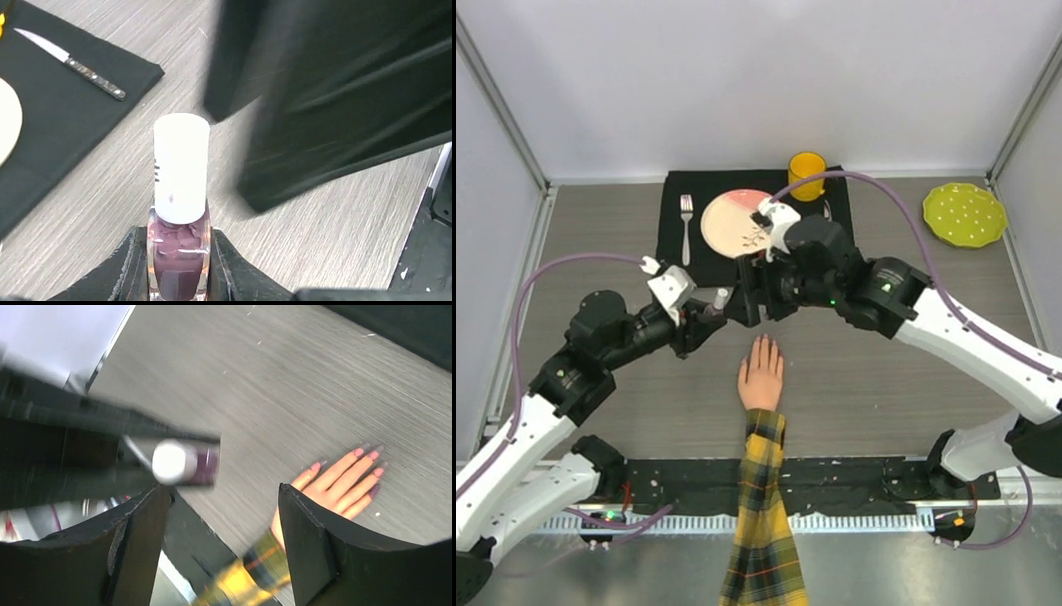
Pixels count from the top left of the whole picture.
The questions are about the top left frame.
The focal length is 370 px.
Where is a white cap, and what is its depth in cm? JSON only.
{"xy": [180, 178], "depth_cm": 10.3}
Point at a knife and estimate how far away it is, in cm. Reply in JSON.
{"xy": [70, 62], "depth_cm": 52.3}
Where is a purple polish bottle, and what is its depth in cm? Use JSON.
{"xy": [180, 266], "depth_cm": 11.4}
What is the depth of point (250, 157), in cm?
9.6
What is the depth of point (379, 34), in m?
0.079
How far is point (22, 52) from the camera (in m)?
0.535
